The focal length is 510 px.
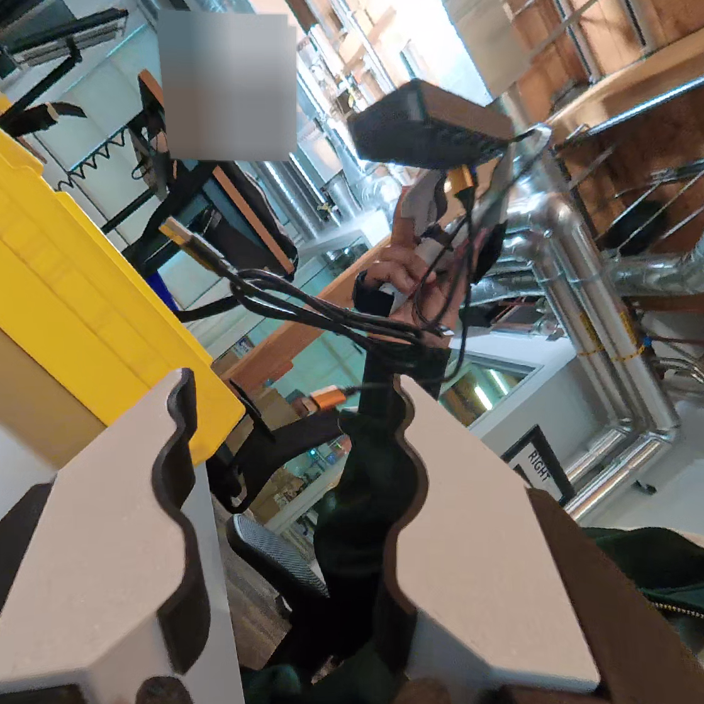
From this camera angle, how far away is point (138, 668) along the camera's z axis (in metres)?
0.058

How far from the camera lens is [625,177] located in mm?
3507

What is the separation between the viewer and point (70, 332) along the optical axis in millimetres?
390

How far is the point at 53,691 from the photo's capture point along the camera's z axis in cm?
5.2

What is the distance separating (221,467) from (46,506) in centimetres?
194.7

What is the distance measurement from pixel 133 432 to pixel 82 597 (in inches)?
1.60

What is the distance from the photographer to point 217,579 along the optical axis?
0.368 meters

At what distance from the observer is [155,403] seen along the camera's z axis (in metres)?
0.110

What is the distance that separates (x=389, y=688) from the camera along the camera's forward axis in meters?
0.353

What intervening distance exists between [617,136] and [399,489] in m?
3.521

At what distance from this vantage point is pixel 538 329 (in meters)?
3.846

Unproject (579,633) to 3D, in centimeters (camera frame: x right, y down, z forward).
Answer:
(3.0, 3.8, 6.6)

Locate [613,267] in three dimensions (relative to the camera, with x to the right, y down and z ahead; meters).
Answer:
(1.348, -0.404, 2.913)

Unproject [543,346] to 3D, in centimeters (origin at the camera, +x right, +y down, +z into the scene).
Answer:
(134.1, 1.3, 382.5)

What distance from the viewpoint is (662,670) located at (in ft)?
0.203
